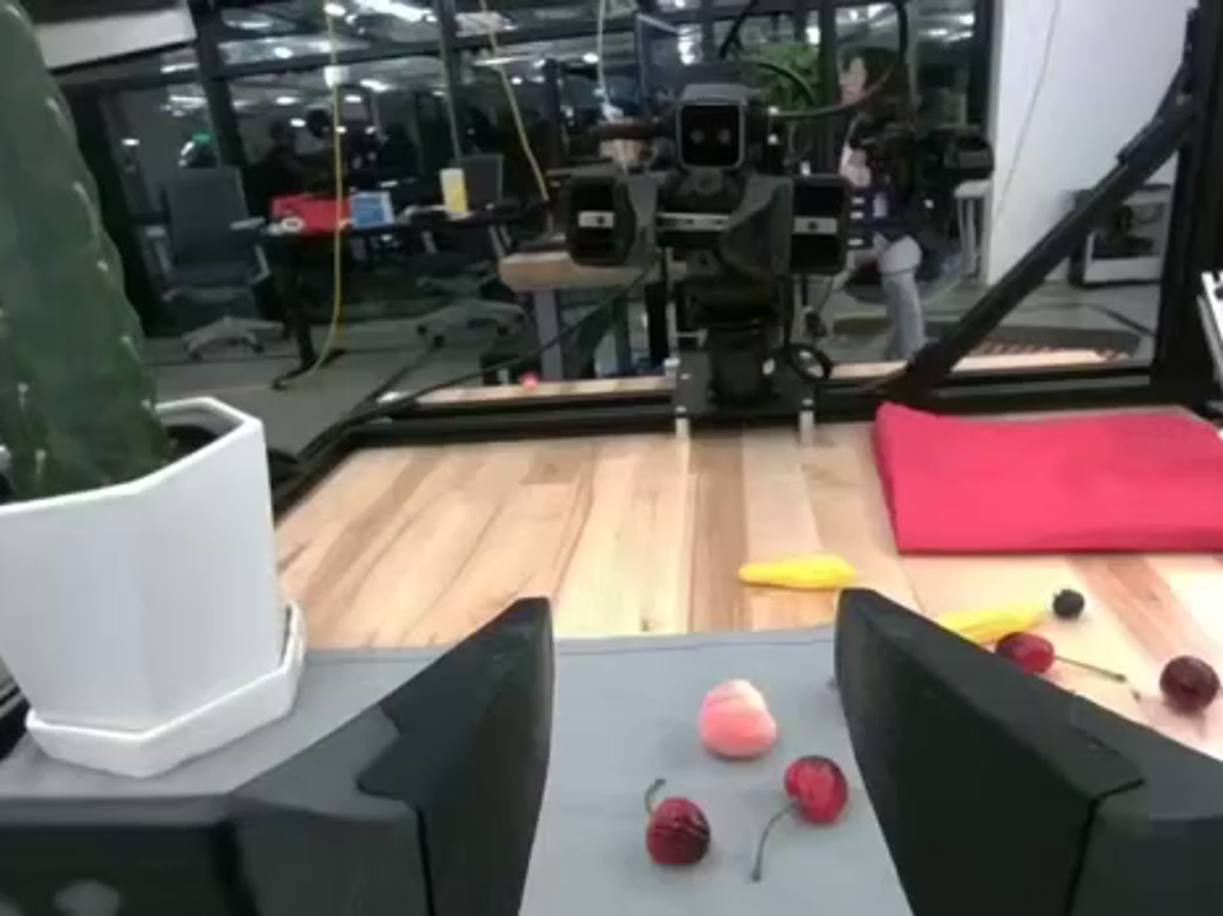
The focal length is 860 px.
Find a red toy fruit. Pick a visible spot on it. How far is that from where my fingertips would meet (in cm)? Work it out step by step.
Where the fingertips would meet: pixel (690, 632), depth ≈ 11.0 cm
Red toy fruit: pixel (674, 838), depth ≈ 30.7 cm
Ahead = object depth - fingertip depth = 30.7 - 11.0 = 19.7 cm
Right of the fingertips ≈ 1.3 cm
Down from the fingertips ≈ 10.9 cm
Straight-line distance = √(ahead² + right² + down²) = √(19.7² + 1.3² + 10.9²) = 22.6 cm
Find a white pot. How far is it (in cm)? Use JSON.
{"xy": [119, 588], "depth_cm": 34.8}
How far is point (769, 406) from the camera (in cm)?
75.0
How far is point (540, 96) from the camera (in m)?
4.344
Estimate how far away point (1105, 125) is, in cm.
386.4
